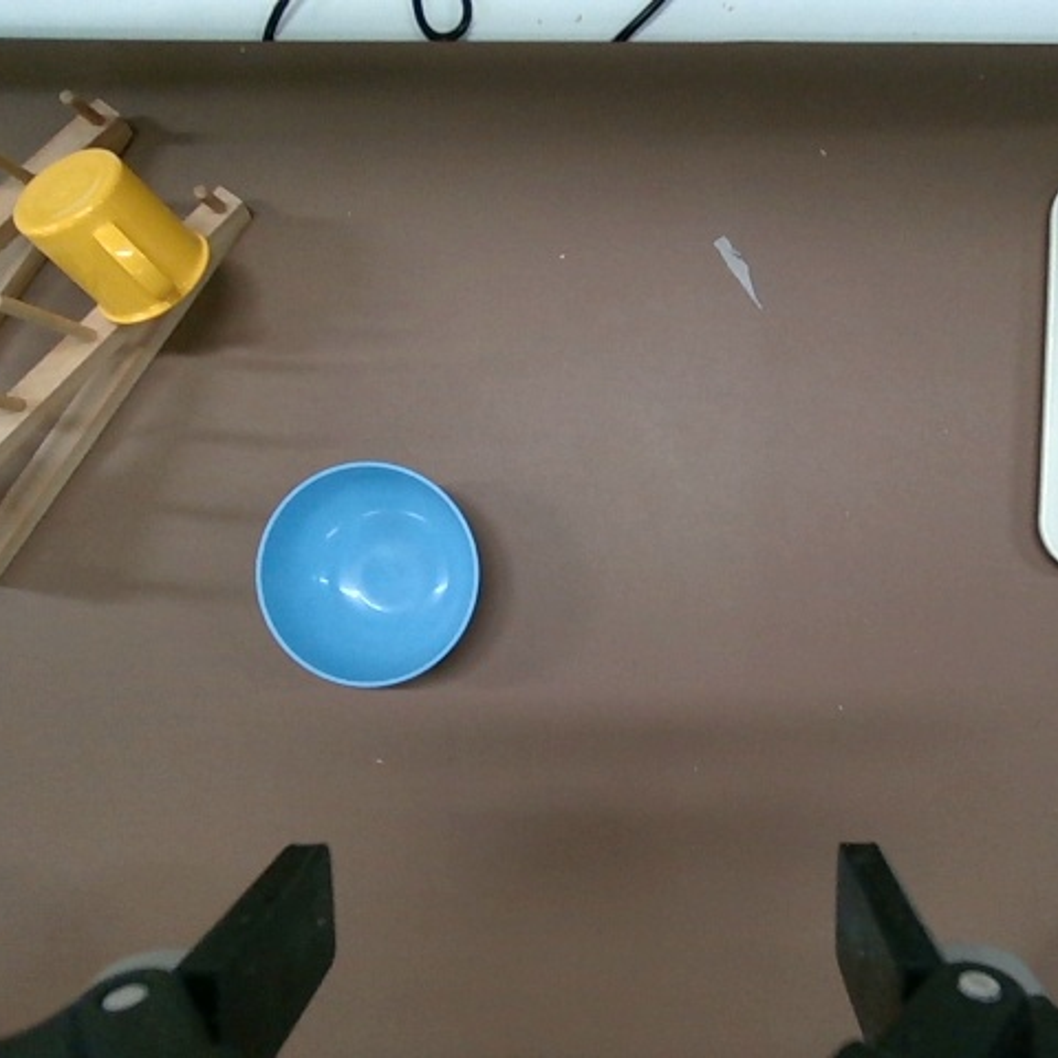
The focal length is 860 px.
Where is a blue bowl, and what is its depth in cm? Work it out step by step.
Location: (366, 556)
Opposite edges: (256, 575), (479, 575)
Size in the image = 479 - 256 = 223 px
Actual size ~ 13.3 cm
Distance from the camera = focal length * actual size / size in the image = 860 * 13.3 / 223 = 51.3 cm
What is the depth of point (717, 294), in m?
0.557
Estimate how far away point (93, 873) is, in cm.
56.0
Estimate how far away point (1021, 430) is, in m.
0.551
